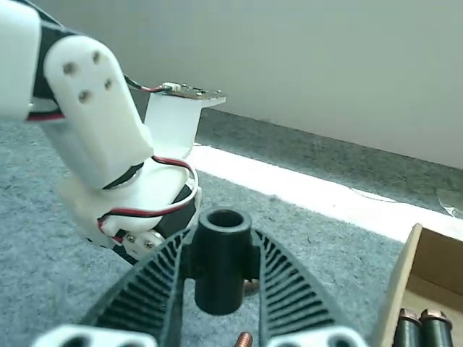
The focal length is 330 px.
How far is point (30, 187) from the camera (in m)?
0.344
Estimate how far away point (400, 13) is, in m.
0.368
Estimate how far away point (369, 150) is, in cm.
44.9
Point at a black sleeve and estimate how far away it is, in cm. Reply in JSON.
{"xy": [218, 256], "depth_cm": 11.6}
